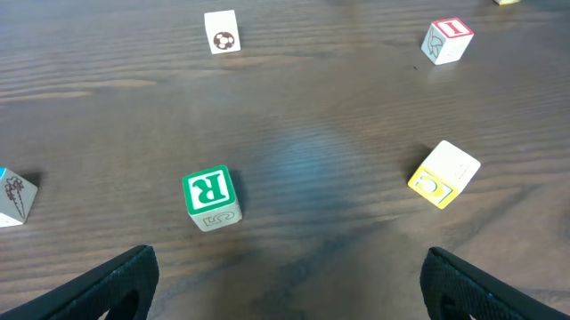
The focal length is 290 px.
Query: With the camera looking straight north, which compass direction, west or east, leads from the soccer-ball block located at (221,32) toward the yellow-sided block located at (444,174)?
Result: east
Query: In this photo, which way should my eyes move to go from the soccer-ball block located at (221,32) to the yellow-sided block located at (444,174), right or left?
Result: right
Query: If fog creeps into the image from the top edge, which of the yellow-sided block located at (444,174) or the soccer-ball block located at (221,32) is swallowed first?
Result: the soccer-ball block
